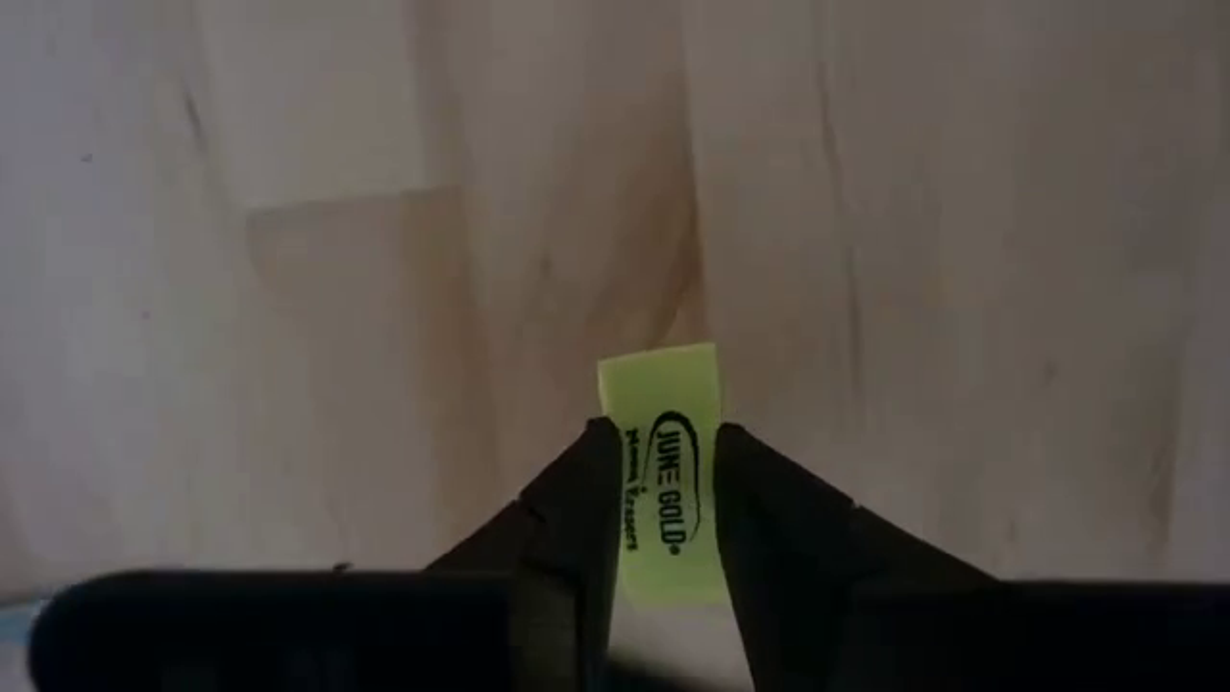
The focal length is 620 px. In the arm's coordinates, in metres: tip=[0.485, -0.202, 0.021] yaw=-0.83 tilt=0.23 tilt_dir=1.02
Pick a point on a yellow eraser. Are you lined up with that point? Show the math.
Yellow eraser: pixel (664, 471)
Spot straight below the gripper: (676, 459)
Gap right in the picture ~ -0.003 m
Gap up in the picture ~ -0.002 m
Picture right, in the arm's axes = (cos(yaw), sin(yaw)) = (cos(-0.83), sin(-0.83)) = (0.675, -0.738)
Picture up, in the arm's axes = (-sin(yaw), cos(yaw)) = (0.738, 0.675)
Move = gap right * picture right + gap up * picture up = -0.003 * (0.675, -0.738) + (-0.002) * (0.738, 0.675) = (-0.004, 0.001) m
Target = tip + move = (0.485, -0.202) + (-0.004, 0.001) = (0.481, -0.201) m
Distance to move = sqrt((-0.004)**2 + 0.001**2) = 0.004 m
Lined up (within 0.02 m)? 0.004 < 0.02, so yes
